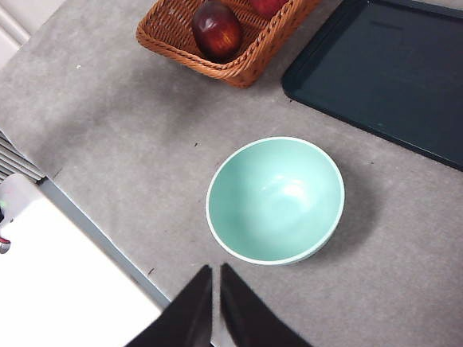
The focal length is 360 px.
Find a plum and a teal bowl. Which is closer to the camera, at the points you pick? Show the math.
Plum: pixel (216, 27), depth ≈ 41.9 cm
Teal bowl: pixel (276, 200), depth ≈ 36.5 cm
Comparison: 36.5 < 41.9
Closer: teal bowl
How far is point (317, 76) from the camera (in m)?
0.408
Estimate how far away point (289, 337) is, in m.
0.077
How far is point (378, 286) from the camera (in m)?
0.300
